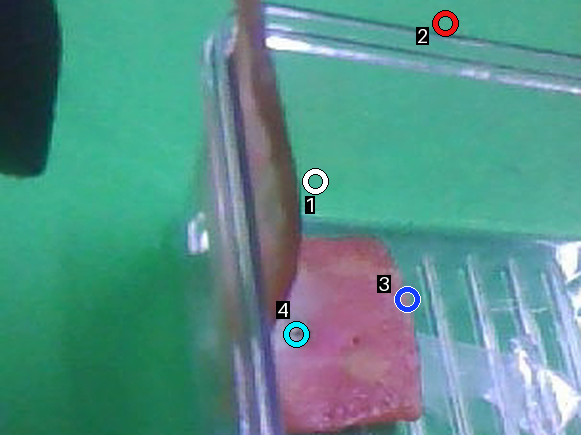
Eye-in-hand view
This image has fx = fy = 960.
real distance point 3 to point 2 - 9.5 centimeters
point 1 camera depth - 21.9 centimeters
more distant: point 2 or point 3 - point 2
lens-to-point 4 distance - 18.3 centimeters
